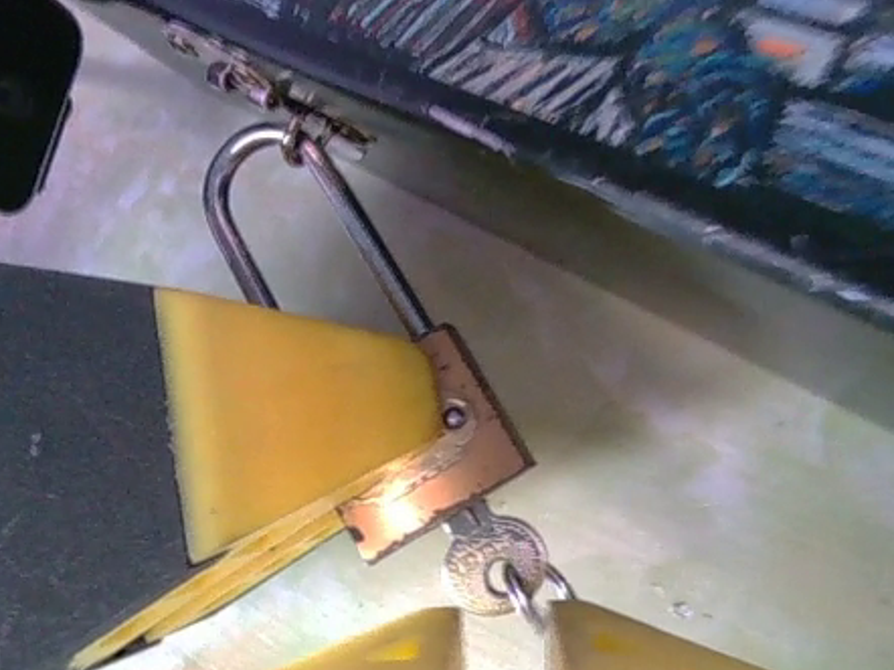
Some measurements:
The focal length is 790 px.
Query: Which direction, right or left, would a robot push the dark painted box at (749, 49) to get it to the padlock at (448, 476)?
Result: Left.
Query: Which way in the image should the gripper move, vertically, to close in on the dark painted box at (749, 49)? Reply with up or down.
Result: Up.
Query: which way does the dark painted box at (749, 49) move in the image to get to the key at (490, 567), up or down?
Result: Down.
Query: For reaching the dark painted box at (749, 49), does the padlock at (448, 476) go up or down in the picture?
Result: Up.
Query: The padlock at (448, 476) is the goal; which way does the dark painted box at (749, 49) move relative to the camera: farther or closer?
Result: Farther.
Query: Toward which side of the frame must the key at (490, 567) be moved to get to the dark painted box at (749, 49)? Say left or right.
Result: Right.
